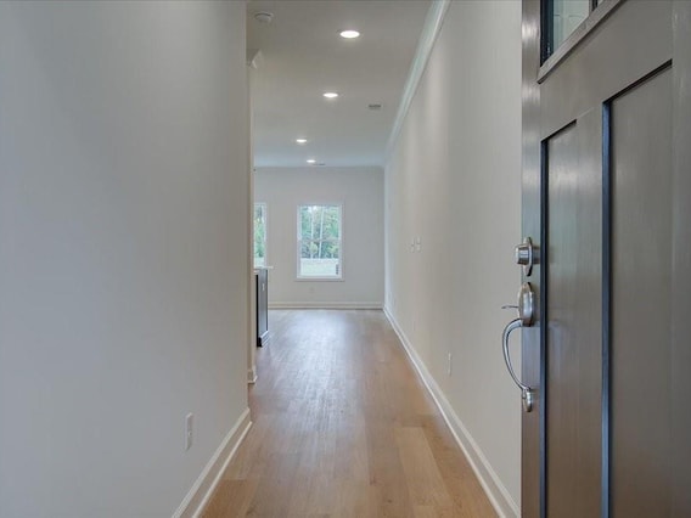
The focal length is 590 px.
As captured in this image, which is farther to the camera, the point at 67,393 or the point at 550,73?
the point at 67,393

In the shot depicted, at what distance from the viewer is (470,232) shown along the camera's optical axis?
115 inches

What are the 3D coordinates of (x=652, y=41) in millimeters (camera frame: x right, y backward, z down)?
(356, -689, -252)

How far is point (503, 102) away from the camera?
2295 millimetres

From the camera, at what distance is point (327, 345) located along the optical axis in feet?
21.7

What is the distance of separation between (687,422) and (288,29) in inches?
161

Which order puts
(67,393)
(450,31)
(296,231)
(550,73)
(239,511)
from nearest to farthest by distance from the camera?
(550,73) < (67,393) < (239,511) < (450,31) < (296,231)

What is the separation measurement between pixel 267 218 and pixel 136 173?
31.9 feet

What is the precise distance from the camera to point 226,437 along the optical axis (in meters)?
2.92

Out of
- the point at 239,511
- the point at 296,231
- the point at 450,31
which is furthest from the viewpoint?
the point at 296,231

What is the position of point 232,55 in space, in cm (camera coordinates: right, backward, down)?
(-58, -305, -105)

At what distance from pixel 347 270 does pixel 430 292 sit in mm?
6844

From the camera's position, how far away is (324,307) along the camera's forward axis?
11.3 m

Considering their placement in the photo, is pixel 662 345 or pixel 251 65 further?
pixel 251 65

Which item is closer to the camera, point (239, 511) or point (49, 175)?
point (49, 175)

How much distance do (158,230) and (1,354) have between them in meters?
0.90

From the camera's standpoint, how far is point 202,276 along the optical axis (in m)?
2.46

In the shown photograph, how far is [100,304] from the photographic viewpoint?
57.0 inches

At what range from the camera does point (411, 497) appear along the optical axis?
8.29 feet

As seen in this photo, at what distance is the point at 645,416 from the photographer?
74cm

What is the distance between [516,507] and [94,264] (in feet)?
5.35

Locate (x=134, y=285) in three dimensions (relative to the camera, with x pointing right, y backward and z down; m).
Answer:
(-0.60, -1.69, 0.07)

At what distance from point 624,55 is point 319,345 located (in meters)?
6.03
